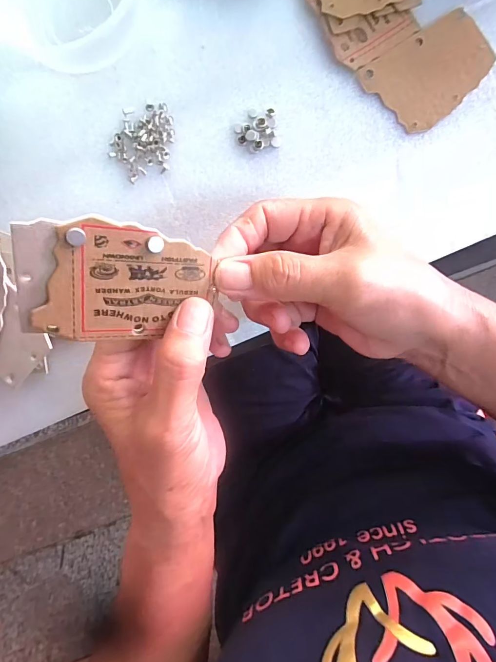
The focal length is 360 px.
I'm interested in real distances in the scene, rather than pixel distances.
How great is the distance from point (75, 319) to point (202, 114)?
0.171 m

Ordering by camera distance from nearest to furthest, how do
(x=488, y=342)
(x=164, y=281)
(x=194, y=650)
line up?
(x=164, y=281)
(x=488, y=342)
(x=194, y=650)

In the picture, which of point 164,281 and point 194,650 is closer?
point 164,281

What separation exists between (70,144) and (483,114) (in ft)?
0.912

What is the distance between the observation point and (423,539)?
226 mm

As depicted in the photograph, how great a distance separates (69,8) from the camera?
244 millimetres

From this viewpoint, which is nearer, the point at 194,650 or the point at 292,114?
the point at 292,114

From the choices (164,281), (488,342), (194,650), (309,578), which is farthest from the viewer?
(194,650)

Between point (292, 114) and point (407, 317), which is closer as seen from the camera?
point (407, 317)

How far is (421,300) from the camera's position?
0.552 feet

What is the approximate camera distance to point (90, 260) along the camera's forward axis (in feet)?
0.484

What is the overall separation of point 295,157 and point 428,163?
3.50 inches

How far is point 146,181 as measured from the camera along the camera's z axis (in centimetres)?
24.7

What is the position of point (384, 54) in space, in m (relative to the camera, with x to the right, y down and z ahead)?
(0.089, -0.180, 0.229)

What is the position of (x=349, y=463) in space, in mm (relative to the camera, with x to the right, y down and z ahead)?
(91, 118, 326)

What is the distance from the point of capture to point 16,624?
3.700ft

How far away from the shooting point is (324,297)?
0.165 m

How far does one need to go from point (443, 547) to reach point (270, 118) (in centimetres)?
28.8

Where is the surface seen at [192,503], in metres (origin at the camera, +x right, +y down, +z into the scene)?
(-0.029, 0.090, 0.193)

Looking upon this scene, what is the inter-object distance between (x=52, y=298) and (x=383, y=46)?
25.4 cm

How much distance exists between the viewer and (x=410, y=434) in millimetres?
343

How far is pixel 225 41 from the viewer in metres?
0.238

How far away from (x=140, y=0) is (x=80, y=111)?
0.273ft
